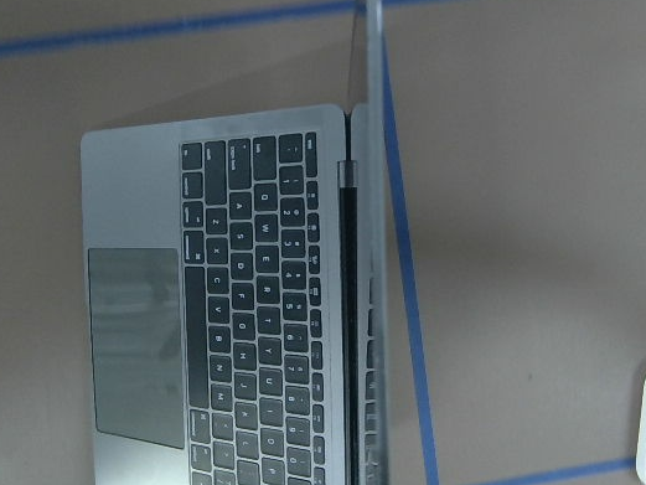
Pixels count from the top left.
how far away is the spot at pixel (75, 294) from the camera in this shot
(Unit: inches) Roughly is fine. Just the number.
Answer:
17
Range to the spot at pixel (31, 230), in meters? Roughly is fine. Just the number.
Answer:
0.44
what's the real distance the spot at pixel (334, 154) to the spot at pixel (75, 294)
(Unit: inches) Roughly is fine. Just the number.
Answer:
10
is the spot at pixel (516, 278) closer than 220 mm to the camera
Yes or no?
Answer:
No
